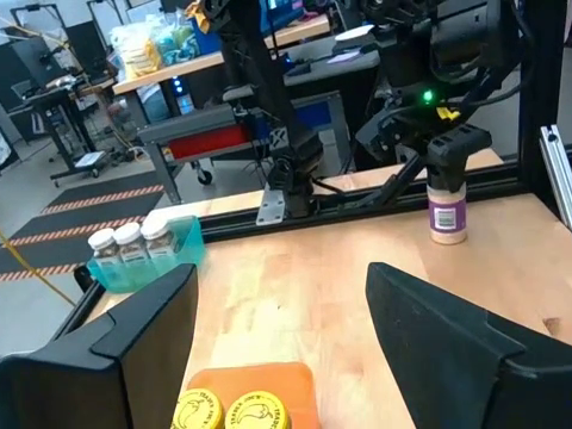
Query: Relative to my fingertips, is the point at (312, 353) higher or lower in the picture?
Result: lower
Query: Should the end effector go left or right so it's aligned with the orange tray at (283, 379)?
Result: right
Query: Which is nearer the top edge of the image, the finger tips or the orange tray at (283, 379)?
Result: the finger tips
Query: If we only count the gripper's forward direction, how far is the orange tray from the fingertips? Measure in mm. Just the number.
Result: 199
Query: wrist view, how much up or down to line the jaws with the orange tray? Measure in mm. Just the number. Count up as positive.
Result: -217
